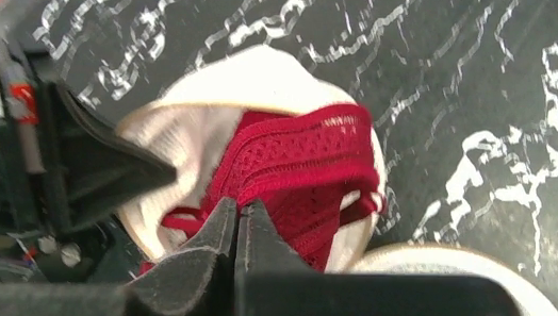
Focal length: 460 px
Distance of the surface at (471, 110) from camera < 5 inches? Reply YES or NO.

NO

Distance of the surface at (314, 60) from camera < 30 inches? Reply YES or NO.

YES

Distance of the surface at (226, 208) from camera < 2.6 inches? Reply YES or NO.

NO

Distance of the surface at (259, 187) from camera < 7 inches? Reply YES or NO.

YES

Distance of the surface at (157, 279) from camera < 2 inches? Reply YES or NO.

NO

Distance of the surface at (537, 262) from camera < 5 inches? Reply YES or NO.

NO

